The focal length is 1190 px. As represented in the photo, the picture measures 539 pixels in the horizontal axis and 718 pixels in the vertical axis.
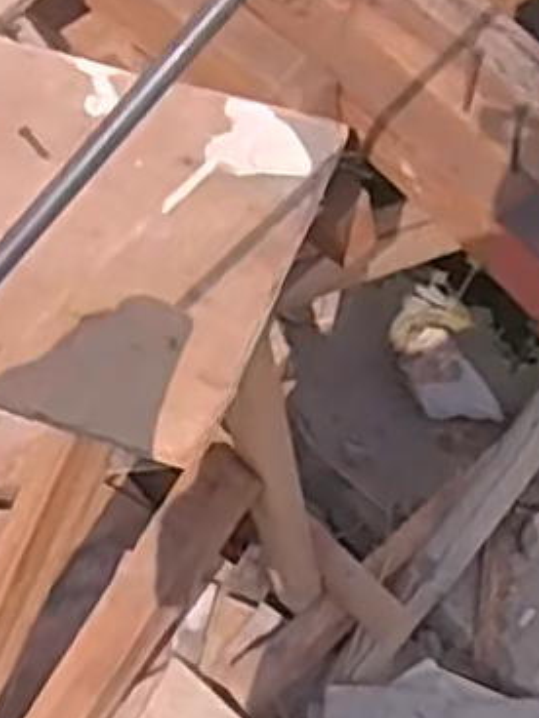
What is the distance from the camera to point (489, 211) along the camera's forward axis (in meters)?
0.60

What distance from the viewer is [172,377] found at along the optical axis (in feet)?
1.80

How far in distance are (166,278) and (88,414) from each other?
0.08 metres

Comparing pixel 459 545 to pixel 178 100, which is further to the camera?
pixel 459 545

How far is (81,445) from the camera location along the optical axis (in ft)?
3.31

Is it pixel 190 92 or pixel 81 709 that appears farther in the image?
pixel 81 709

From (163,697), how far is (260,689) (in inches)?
4.56

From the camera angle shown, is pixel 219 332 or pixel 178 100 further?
pixel 178 100

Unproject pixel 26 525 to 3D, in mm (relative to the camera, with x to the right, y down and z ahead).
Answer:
(-210, 144, 1040)

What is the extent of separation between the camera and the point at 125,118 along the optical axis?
29.2 cm

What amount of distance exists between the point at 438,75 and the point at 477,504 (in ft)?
2.86

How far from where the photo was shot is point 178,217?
0.59 meters

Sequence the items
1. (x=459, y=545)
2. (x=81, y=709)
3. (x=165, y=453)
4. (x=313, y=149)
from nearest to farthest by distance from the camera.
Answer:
(x=165, y=453), (x=313, y=149), (x=81, y=709), (x=459, y=545)

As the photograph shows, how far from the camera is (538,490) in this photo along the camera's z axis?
1538mm

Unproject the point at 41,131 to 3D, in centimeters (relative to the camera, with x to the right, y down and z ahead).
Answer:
(-12.0, -12.0, 63.0)

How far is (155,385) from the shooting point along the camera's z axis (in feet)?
1.79

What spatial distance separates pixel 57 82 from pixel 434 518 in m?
0.92

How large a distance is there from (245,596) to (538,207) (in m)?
0.99

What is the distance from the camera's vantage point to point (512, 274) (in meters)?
0.60

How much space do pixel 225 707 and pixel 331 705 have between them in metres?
0.13

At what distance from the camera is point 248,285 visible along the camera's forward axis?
56.6cm

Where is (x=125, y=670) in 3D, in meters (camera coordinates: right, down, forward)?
(-0.148, 0.322, 1.242)

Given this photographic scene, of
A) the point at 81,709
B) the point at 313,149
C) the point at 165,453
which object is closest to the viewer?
the point at 165,453
